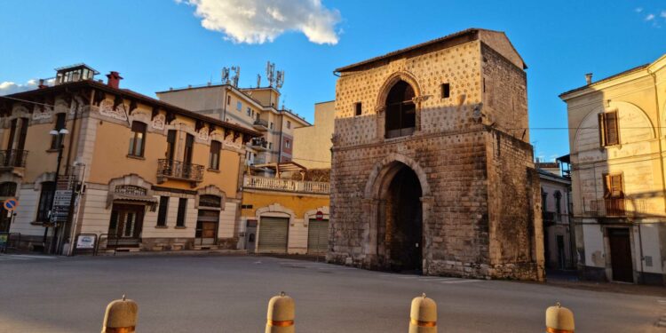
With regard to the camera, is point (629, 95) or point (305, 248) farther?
point (305, 248)

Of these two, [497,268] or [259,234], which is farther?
[259,234]

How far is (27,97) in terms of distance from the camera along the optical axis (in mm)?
19359

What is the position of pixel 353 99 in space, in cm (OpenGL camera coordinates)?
(111, 354, -2075)

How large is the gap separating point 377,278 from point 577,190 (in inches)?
507

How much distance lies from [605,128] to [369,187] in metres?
11.9

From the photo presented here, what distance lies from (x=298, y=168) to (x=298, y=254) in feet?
24.2

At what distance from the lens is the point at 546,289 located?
12.7 meters

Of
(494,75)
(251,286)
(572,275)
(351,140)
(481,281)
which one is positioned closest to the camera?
(251,286)

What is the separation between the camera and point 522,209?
17688mm

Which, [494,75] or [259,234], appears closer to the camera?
[494,75]

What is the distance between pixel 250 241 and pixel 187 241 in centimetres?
462

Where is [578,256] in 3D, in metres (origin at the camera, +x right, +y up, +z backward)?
(12.43, -4.54, -19.77)

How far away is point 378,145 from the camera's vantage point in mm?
19188

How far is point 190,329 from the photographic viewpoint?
551 centimetres

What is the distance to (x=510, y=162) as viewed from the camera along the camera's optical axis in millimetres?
17312

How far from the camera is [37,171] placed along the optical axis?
1841cm

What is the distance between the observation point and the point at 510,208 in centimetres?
1684

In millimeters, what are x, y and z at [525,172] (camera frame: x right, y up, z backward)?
(9027, -292, -18328)

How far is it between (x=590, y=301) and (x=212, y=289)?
946cm

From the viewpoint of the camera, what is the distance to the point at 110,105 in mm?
18250

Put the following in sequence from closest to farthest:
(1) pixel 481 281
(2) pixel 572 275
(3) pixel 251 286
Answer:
(3) pixel 251 286
(1) pixel 481 281
(2) pixel 572 275

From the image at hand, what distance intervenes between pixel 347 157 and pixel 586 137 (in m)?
12.2
